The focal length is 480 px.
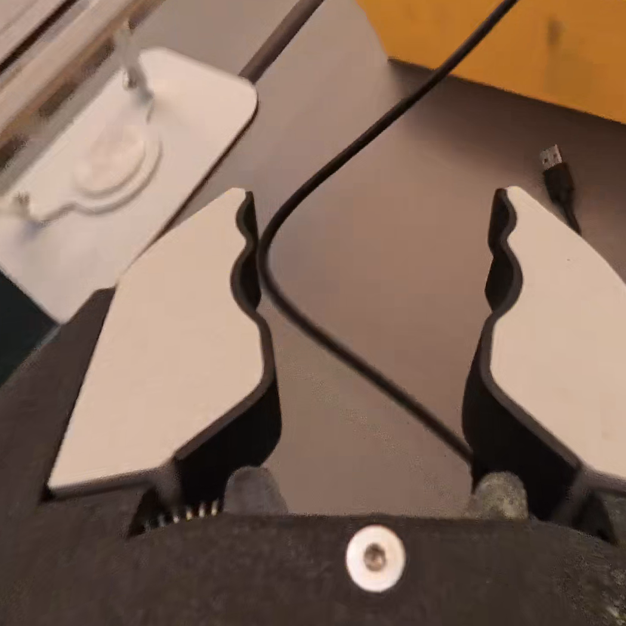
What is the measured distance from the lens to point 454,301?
0.271 m

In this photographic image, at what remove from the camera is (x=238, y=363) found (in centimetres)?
8.0

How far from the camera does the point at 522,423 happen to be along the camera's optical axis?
0.222ft

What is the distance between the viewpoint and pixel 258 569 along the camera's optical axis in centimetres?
5.5

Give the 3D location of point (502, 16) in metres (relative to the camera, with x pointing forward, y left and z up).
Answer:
(0.215, -0.098, 0.154)

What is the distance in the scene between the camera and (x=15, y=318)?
39.3cm

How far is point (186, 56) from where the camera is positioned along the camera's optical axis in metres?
0.421

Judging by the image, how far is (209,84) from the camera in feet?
1.294

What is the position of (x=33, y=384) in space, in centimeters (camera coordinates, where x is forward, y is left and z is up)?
(8.1, 4.0, -0.9)

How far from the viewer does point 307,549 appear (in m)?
0.056

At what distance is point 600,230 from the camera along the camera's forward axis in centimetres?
24.8

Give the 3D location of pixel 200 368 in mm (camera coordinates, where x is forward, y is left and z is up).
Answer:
(80, 16, -7)
